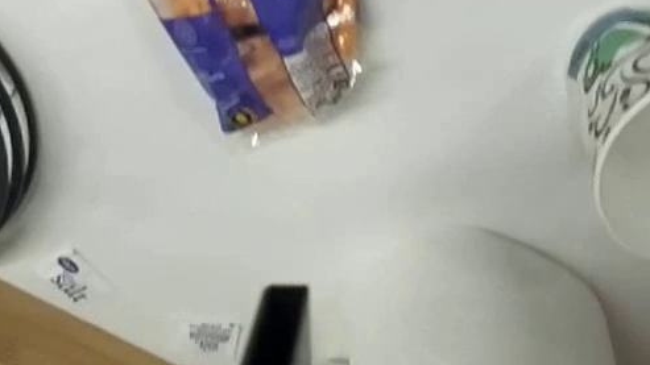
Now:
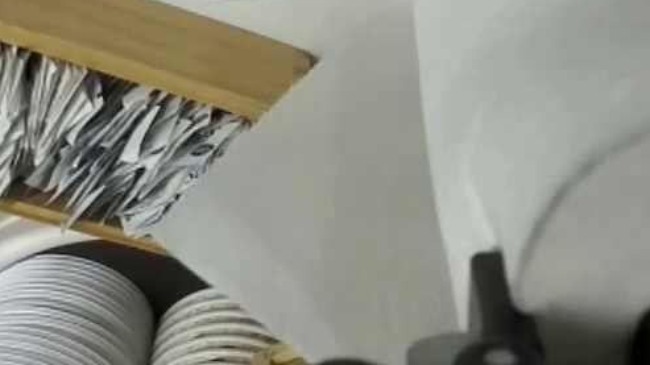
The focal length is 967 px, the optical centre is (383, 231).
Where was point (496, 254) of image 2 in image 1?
out of view
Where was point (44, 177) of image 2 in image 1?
out of view
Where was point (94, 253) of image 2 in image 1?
out of view
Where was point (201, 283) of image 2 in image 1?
out of view
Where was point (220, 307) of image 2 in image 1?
out of view
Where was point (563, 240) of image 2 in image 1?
out of view
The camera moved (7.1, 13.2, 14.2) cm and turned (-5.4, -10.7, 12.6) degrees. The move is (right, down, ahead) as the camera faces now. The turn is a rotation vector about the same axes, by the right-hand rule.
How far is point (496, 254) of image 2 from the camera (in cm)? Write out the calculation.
In image 1: out of view, so can't triangulate
Depth ≈ 15.6 cm
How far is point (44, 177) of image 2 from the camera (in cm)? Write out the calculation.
In image 1: out of view, so can't triangulate
Depth ≈ 40.2 cm
